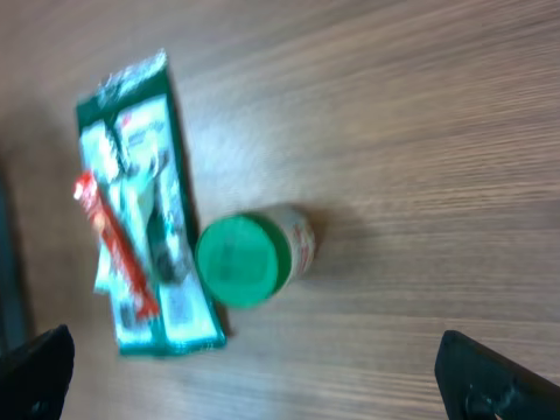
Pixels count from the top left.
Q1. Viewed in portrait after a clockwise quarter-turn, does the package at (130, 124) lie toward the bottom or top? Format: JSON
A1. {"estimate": "top"}

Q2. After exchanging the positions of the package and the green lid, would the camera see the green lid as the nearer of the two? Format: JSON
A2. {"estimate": "no"}

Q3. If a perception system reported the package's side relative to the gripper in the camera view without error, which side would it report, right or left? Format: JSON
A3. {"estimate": "left"}

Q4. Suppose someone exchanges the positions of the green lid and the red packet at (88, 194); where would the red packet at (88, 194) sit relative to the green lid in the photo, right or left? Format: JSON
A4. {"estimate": "right"}

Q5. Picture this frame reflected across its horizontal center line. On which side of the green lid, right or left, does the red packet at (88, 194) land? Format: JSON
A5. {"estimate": "left"}

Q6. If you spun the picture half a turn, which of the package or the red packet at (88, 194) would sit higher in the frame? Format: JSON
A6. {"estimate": "the red packet"}

